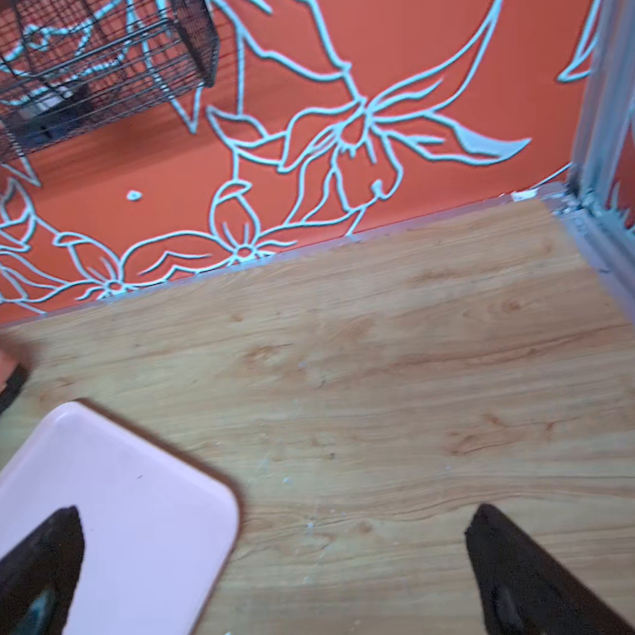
Operator: After a 13 centimetres push forward along its pointing axis, is the end effector still shy of the pink tray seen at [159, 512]?
Robot: Yes
Operator: Should the hand be moved left or right to match up with the pink tray?
Robot: Left
